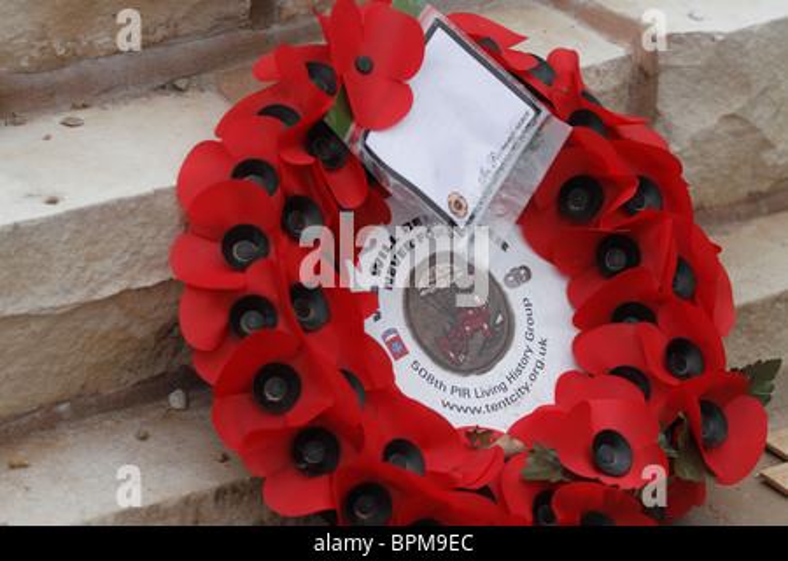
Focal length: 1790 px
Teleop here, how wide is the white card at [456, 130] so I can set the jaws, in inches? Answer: 4.4 inches.
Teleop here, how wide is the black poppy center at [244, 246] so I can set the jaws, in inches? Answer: 1.2 inches.
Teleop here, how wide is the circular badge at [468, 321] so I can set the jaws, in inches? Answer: 6.4 inches.
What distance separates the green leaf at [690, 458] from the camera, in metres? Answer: 1.202 metres.
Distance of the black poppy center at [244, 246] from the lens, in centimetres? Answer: 117.0 centimetres.
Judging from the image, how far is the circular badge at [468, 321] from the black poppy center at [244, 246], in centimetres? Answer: 17.7 centimetres.
